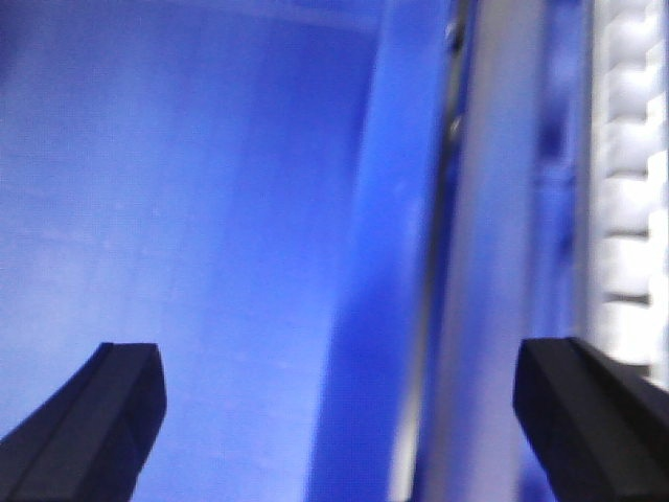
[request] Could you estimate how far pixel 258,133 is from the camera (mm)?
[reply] 288
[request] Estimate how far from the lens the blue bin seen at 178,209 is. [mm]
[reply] 275
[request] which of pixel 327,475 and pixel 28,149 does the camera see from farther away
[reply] pixel 28,149
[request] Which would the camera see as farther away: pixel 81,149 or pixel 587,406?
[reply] pixel 81,149
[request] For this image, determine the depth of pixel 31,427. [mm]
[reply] 85
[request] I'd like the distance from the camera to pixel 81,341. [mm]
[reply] 253
